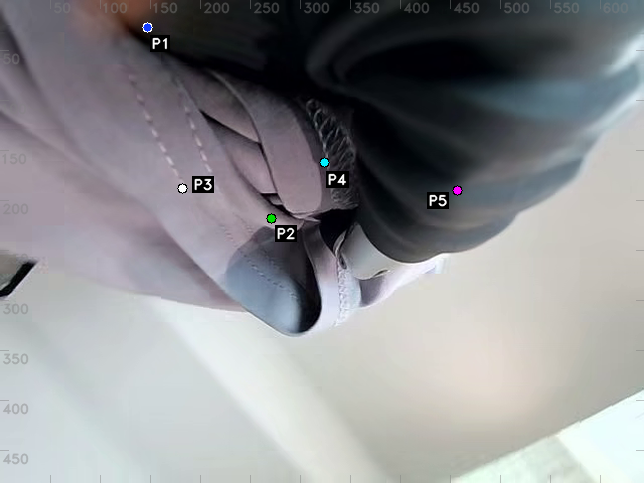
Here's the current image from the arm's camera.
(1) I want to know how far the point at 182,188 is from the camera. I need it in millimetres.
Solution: 84
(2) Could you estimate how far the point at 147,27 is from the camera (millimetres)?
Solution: 62
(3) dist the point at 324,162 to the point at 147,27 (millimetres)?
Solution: 46
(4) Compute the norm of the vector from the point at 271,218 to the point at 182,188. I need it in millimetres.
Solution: 27
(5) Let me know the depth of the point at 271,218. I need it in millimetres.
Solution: 101
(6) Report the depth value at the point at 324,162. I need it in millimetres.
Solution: 86
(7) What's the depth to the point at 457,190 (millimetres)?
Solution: 70
